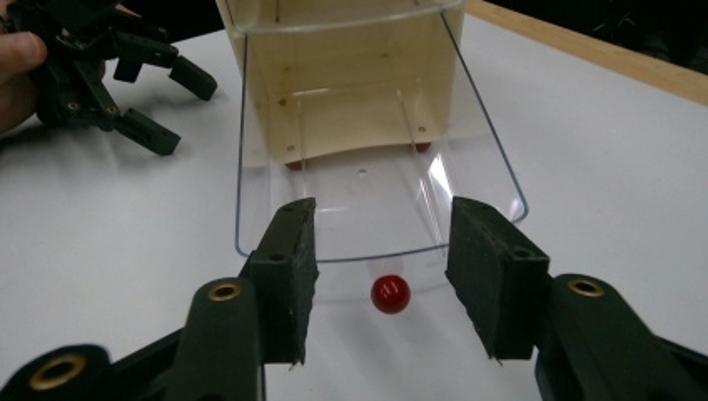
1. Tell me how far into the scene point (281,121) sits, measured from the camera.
Roughly 29.0 centimeters.
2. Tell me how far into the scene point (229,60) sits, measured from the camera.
Roughly 39.7 centimeters.
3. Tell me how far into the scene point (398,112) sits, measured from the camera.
Roughly 28.9 centimeters.
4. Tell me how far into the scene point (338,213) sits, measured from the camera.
Roughly 23.6 centimeters.
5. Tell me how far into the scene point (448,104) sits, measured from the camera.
Roughly 24.5 centimeters.
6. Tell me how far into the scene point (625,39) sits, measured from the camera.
Roughly 165.5 centimeters.
